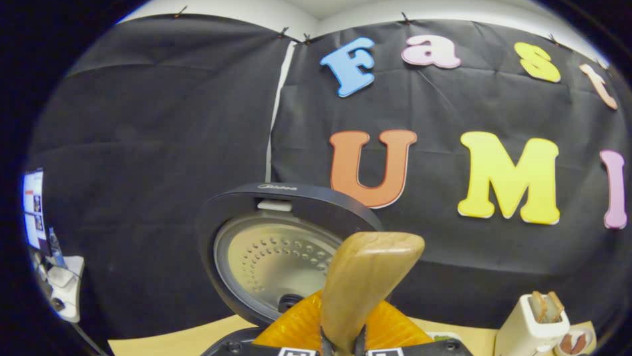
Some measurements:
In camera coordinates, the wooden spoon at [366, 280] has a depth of 74 mm.
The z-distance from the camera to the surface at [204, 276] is 724 mm.
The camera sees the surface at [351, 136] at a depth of 729 mm.
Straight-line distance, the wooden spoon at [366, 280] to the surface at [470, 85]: 797 mm.
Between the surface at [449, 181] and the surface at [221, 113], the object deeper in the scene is the surface at [221, 113].
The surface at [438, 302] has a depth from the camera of 491 mm.
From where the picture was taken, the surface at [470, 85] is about 530 mm away.
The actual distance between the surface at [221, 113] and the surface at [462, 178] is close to 959 mm.
